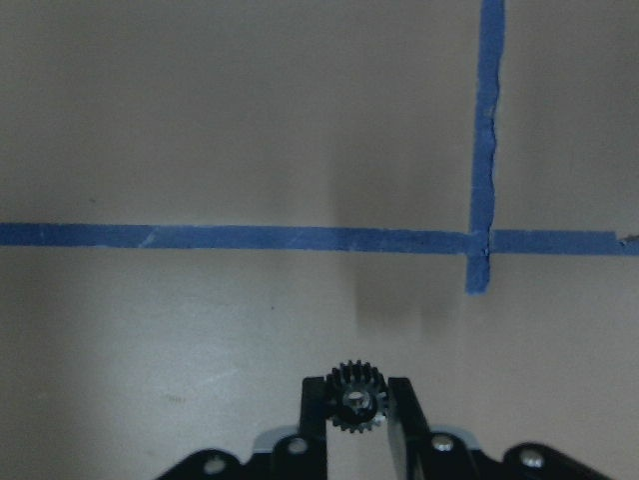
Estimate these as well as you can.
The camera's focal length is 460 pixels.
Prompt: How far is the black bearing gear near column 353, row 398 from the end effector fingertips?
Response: 0.5 cm

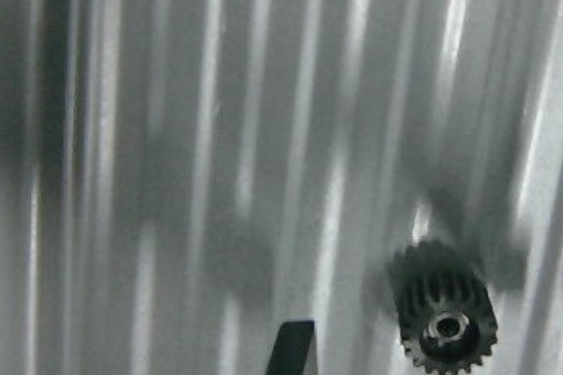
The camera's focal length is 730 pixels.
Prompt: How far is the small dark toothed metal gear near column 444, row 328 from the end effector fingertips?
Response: 0.7 cm

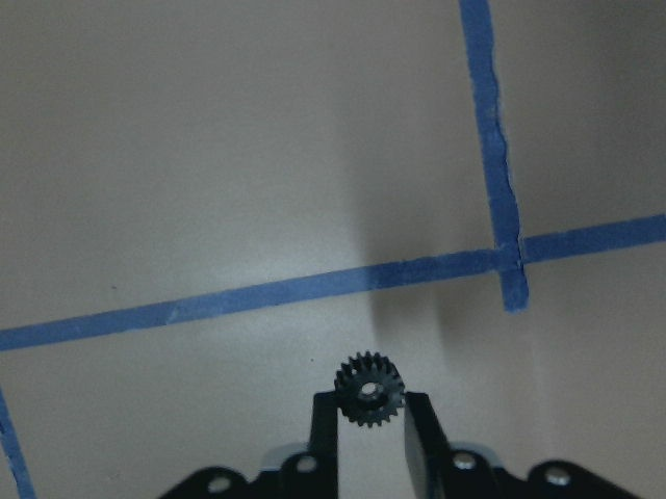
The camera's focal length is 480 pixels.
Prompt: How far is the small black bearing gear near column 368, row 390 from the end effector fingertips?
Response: 1.2 cm

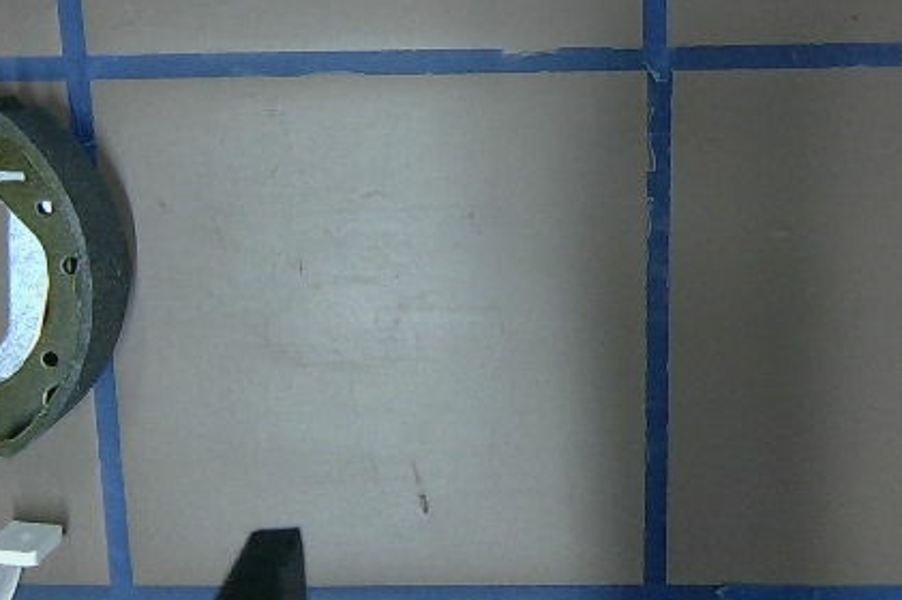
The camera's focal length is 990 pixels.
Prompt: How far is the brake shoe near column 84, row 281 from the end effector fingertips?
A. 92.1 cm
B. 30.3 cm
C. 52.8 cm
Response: B.

